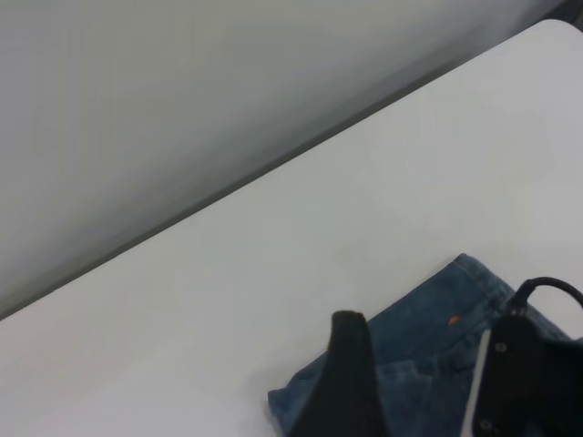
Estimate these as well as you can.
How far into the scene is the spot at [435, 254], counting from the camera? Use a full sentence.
The estimated depth of the spot at [435, 254] from the camera is 48.4 centimetres.
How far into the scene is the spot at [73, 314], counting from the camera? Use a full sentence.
The estimated depth of the spot at [73, 314] from the camera is 44.6 centimetres.
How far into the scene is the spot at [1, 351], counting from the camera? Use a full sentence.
The estimated depth of the spot at [1, 351] from the camera is 42.7 centimetres.
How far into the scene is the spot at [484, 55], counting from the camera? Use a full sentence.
The estimated depth of the spot at [484, 55] from the camera is 64.7 centimetres.
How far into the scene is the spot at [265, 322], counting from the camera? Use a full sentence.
The estimated depth of the spot at [265, 322] from the camera is 44.3 centimetres.
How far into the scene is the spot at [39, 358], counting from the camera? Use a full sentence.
The estimated depth of the spot at [39, 358] from the camera is 42.5 centimetres.
